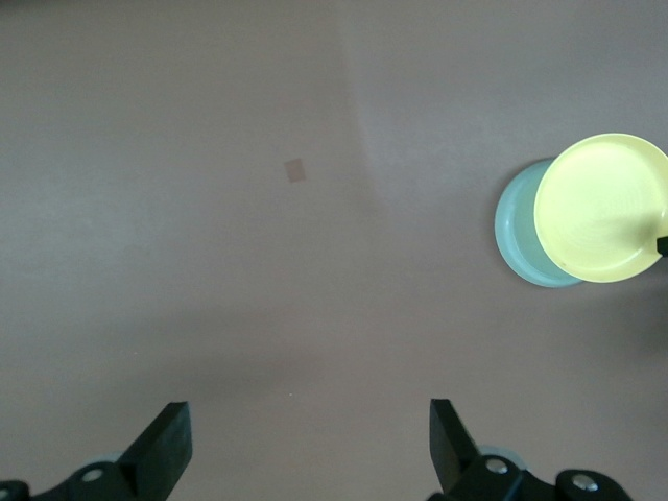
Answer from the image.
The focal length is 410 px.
Q1. Identify whether the yellow plate at (x=601, y=197) is left or right of the gripper in the image.
A1. Right.

Q2. What's the approach distance from the fingertips to the yellow plate at (x=601, y=197)?
A2. 30.5 cm.

Q3. Tell me whether the hand should shift up or down, as the wrist camera sees it, to point at the yellow plate at (x=601, y=197).
A3. Up.

